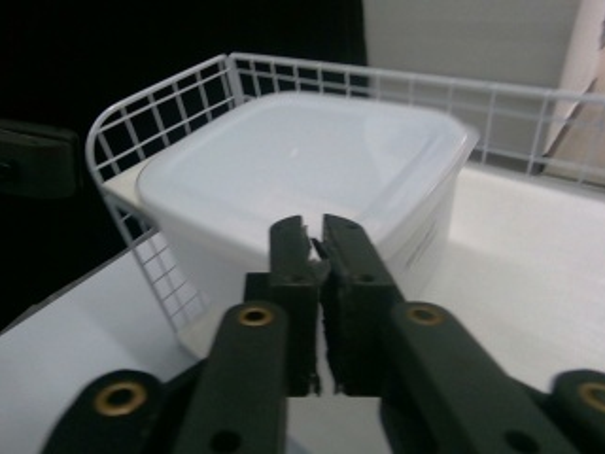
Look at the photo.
How far back from the lens is the spot at (x=120, y=352)?

Maybe 437 millimetres.

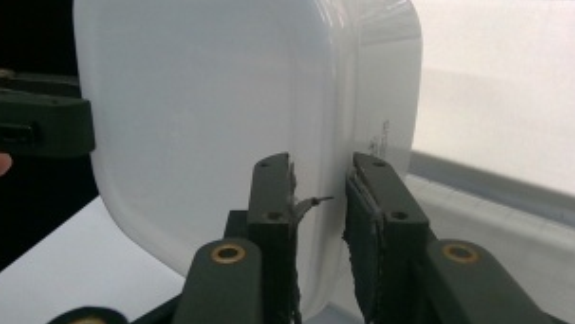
How far back from the lens is the spot at (x=213, y=190)?

Maybe 160 millimetres.

